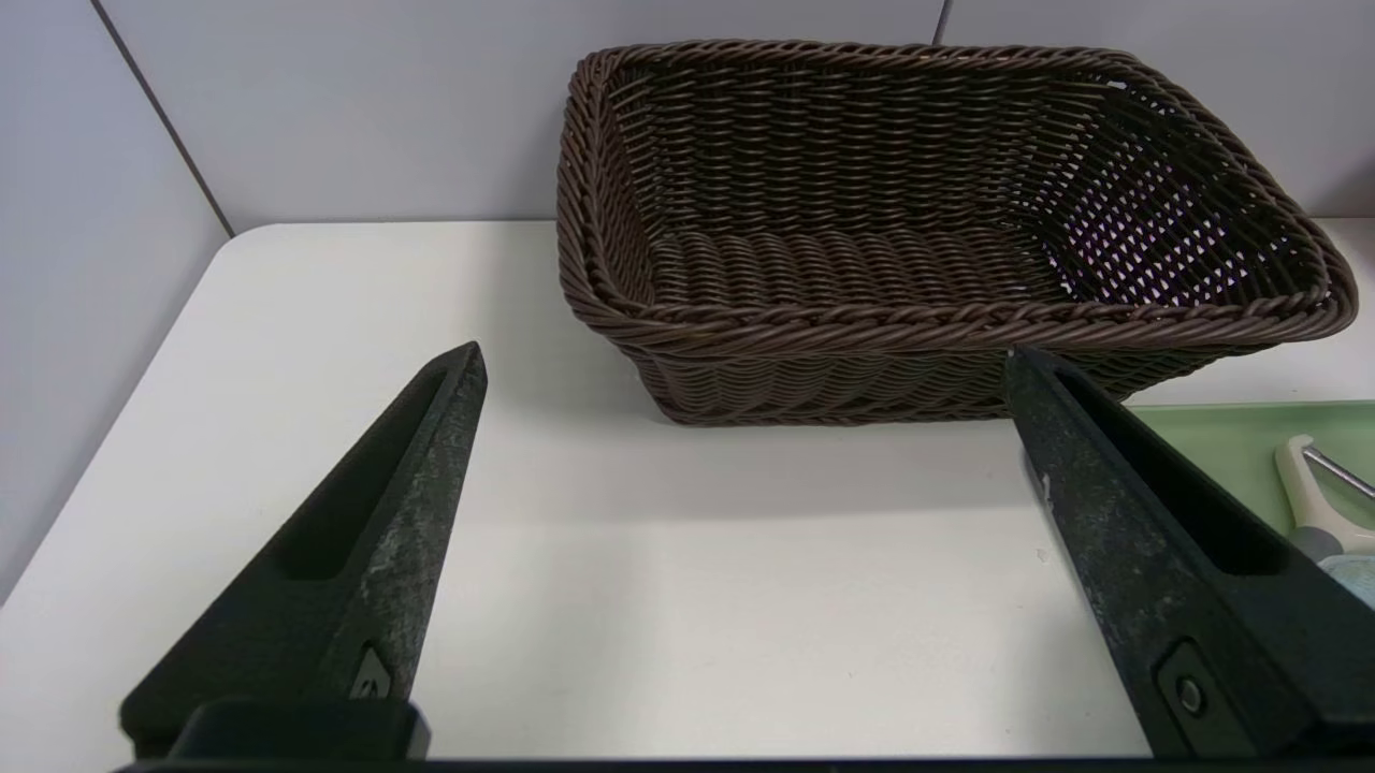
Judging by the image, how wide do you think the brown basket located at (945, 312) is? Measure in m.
roughly 0.190 m
